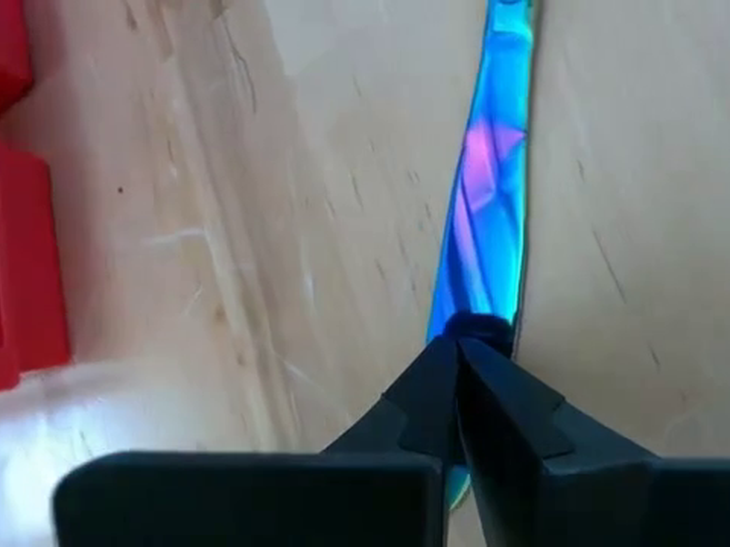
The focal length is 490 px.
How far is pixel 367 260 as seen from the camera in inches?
4.68

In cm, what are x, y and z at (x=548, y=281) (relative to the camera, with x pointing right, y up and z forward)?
(3.7, -0.2, 9.6)

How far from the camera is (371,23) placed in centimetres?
11.9

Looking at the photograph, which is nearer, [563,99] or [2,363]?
[563,99]

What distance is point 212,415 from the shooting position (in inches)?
5.60

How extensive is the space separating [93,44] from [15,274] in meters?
0.08

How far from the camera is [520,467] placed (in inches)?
2.44

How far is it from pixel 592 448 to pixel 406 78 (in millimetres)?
90

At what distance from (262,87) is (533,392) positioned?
4.17 inches

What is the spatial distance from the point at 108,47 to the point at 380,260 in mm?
123

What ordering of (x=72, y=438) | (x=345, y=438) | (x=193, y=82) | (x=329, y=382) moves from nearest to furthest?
1. (x=345, y=438)
2. (x=329, y=382)
3. (x=193, y=82)
4. (x=72, y=438)

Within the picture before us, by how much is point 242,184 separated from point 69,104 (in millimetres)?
87

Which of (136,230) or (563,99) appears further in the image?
(136,230)

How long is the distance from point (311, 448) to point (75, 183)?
12.4 cm

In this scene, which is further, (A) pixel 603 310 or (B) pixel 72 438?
(B) pixel 72 438

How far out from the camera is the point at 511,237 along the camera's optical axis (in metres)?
0.10

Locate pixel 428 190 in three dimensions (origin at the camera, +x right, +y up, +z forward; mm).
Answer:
(15, 19, 112)

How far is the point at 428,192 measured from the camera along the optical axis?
112 mm

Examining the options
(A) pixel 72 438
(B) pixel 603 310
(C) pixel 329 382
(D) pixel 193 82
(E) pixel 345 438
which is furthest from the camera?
(A) pixel 72 438

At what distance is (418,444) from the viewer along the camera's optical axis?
0.06 m

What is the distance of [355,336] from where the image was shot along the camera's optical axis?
4.73 inches

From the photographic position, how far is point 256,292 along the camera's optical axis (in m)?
0.14

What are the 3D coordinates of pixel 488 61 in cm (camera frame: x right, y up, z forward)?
(2.6, 4.4, 10.1)
